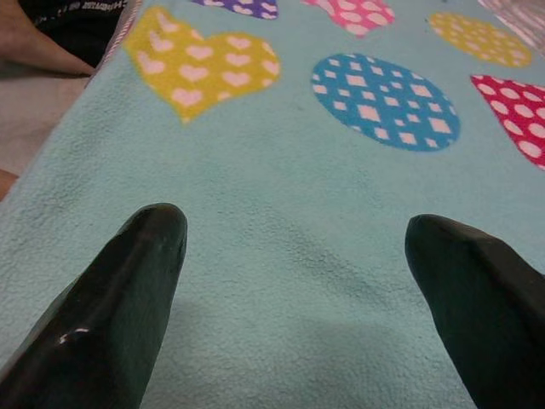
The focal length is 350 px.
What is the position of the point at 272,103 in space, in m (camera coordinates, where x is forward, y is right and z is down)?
(0.246, -0.002, -0.072)

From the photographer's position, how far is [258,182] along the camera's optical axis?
0.630ft

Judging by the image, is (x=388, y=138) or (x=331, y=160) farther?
(x=388, y=138)

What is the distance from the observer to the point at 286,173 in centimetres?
20.2

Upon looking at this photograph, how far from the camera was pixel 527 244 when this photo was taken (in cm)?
21.0

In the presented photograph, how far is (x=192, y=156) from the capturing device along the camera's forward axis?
19.4 centimetres

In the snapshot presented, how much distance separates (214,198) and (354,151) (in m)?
0.105

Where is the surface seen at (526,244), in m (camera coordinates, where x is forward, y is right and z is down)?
(0.210, 0.152, 0.024)

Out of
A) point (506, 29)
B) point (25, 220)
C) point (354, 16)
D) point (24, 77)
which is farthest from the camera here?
point (24, 77)

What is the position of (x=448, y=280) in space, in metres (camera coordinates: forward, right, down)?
(0.081, 0.041, 0.018)

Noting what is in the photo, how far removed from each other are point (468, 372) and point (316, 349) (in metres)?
0.073

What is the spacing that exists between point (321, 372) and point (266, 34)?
283mm

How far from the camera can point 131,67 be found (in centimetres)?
22.9

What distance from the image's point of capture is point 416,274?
99mm

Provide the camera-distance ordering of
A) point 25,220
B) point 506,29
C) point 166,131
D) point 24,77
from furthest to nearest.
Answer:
point 24,77
point 506,29
point 166,131
point 25,220

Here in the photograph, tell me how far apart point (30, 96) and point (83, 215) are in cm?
85.0

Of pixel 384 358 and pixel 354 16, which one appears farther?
pixel 354 16

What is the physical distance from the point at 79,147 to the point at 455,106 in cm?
29.8

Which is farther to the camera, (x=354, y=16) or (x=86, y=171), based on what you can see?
(x=354, y=16)

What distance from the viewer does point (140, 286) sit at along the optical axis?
67 mm

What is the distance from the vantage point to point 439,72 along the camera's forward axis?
348mm

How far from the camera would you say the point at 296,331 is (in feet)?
0.464

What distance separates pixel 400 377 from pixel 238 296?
75 mm
